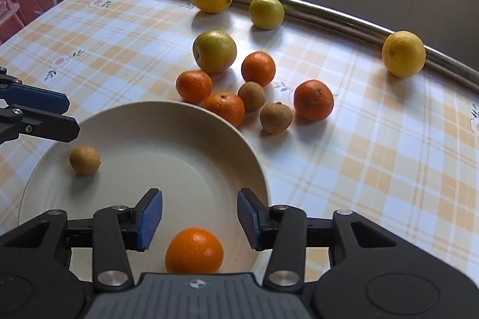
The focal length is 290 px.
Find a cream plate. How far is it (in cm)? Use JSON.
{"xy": [174, 148], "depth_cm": 25.4}
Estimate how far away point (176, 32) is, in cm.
38.3
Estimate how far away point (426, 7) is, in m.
0.921
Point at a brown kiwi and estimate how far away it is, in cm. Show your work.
Pixel: (276, 116)
Endpoints: (260, 120), (292, 115)
Apparent size = √((292 − 260)² + (120 − 115)²) = 32 px
Physical size ≈ 2.9 cm
Distance from the camera = focal length × physical size ÷ apparent size = 290 × 2.9 ÷ 32 = 26.3 cm
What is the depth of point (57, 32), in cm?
43.3
